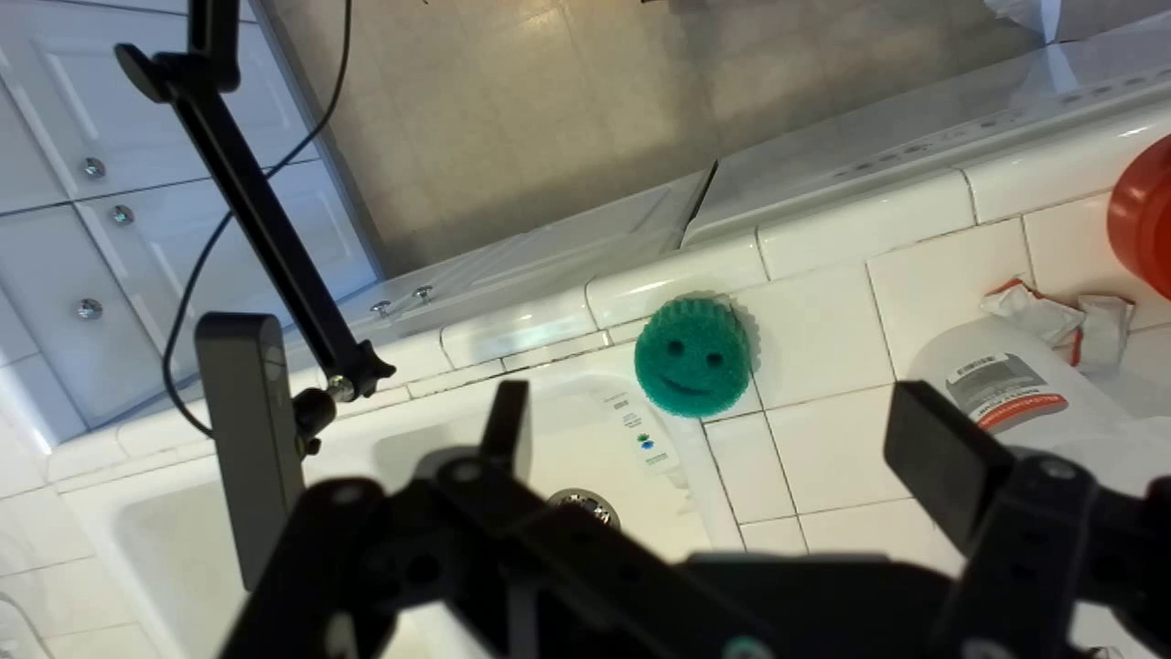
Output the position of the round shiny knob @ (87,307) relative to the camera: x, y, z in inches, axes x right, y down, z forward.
(-27.3, -1.2, 36.6)
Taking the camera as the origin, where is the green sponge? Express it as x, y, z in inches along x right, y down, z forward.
(3.4, 1.2, 22.0)
